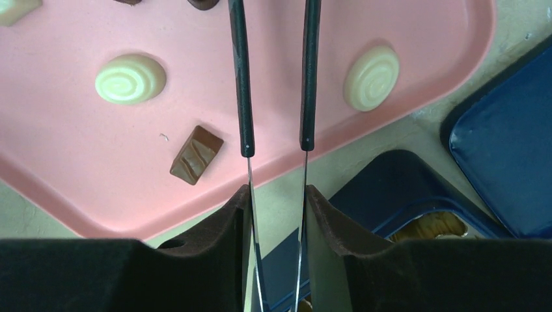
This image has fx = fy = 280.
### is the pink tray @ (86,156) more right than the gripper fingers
No.

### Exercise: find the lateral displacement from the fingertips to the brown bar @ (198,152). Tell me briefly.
Just about 5.0 cm left.

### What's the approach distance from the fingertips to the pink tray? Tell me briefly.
Close to 4.0 cm.

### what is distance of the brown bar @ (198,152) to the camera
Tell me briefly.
Close to 17.6 cm.

